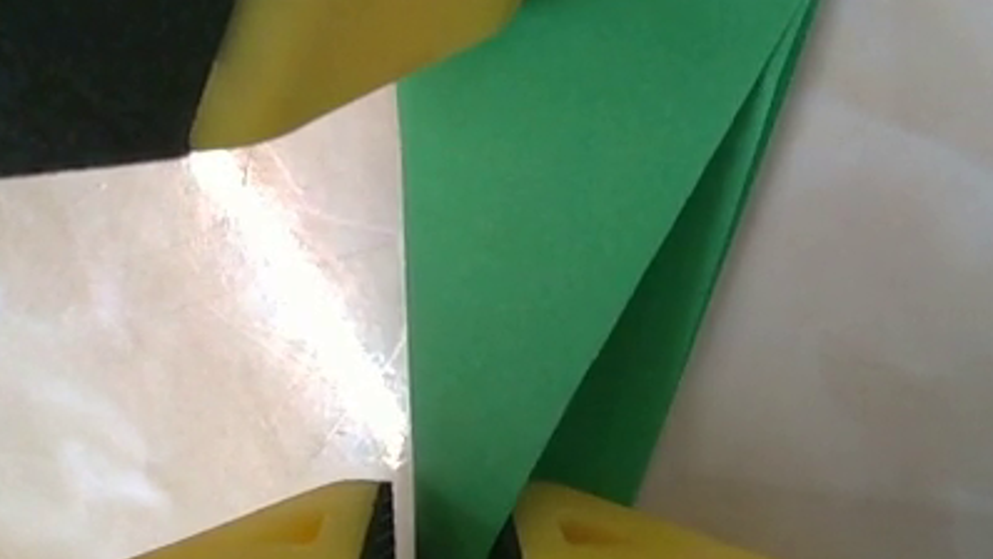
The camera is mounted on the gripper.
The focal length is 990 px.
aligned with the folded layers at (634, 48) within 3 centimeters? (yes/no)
no
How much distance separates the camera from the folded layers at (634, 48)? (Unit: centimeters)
8.8 centimeters
